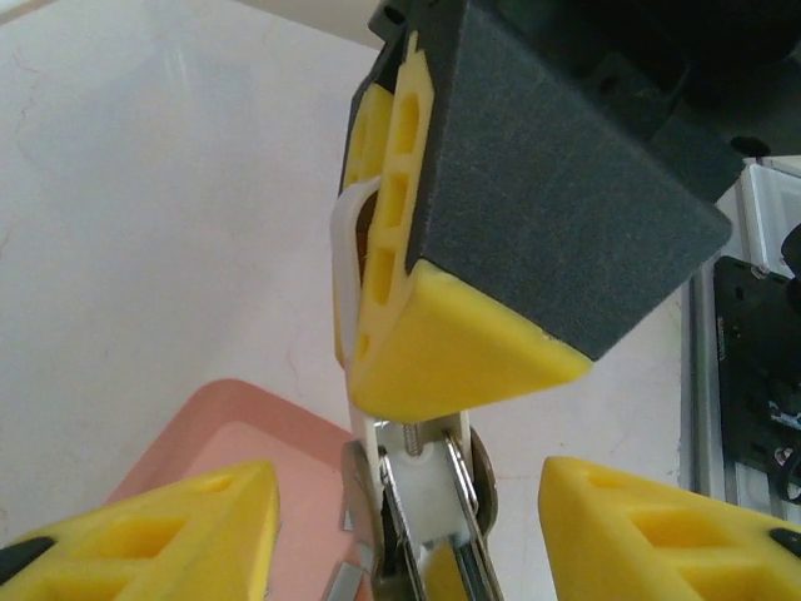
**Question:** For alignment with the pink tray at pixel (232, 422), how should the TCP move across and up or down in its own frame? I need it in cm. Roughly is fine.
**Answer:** 10 cm to the left, then 12 cm down

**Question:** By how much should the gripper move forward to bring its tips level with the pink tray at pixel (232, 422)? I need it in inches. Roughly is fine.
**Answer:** around 6 in

